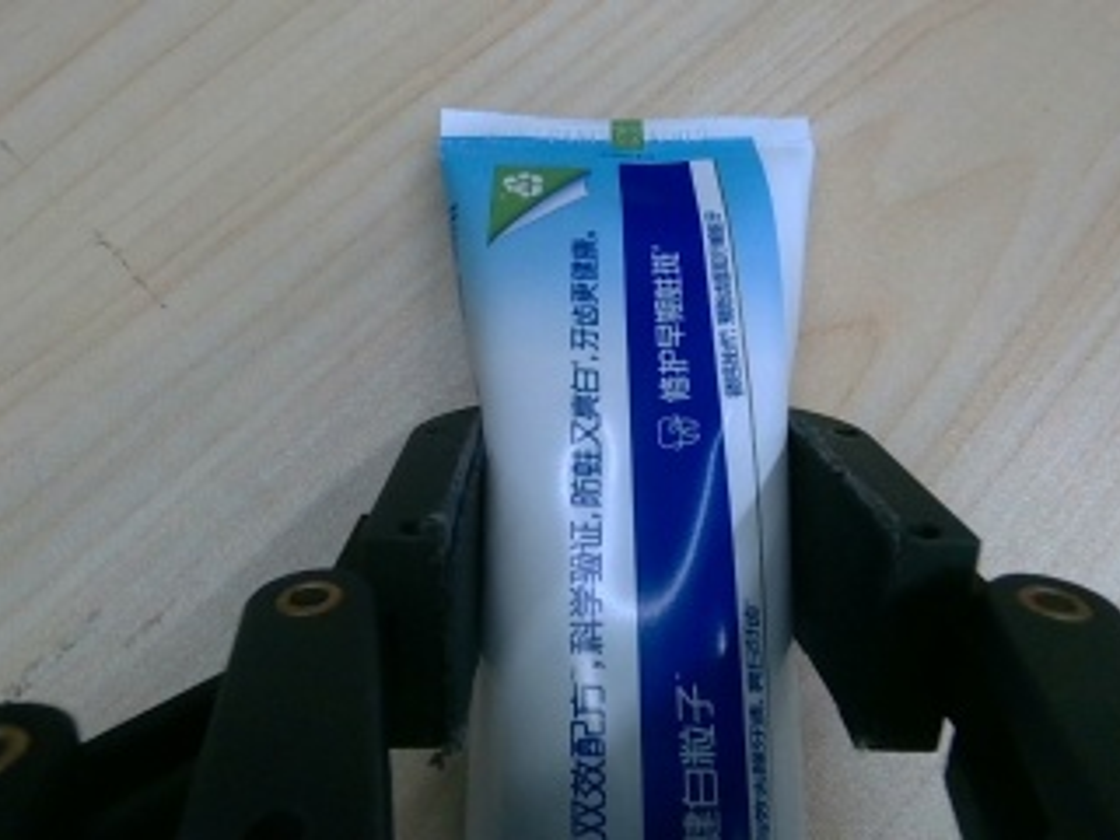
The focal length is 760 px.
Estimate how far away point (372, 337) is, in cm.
11.9
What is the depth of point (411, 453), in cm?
8.5
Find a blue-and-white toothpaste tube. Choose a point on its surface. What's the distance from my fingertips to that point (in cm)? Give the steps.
Where the fingertips would meet: pixel (632, 470), depth ≈ 11.4 cm
Blue-and-white toothpaste tube: pixel (624, 218), depth ≈ 9.1 cm
Ahead = object depth - fingertip depth = 9.1 - 11.4 = -2.3 cm
Right of the fingertips ≈ -0.3 cm
Down from the fingertips ≈ -3.2 cm
Straight-line distance = √(ahead² + right² + down²) = √((-2.3)² + (-0.3)² + (-3.2)²) = 4.0 cm
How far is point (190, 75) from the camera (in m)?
0.13
